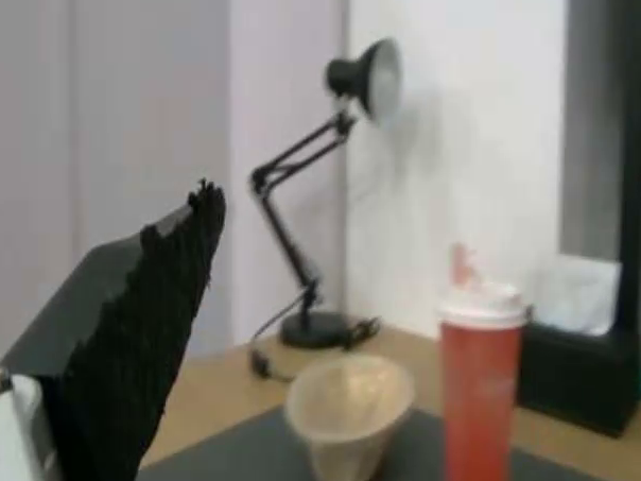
What distance separates the cup at (479, 413) from the camera?
46.2 centimeters

Is the separation between the spot at (68, 21) and the camera under 70 centimeters?
nope

depth check: the spot at (606, 374) vs the spot at (142, 396), which is farther
the spot at (606, 374)

Find how much deeper the spot at (409, 276) is than the spot at (382, 43) in this image.
18.5 centimeters

Between the spot at (292, 109) and the spot at (134, 295), which is at greater depth?
the spot at (292, 109)

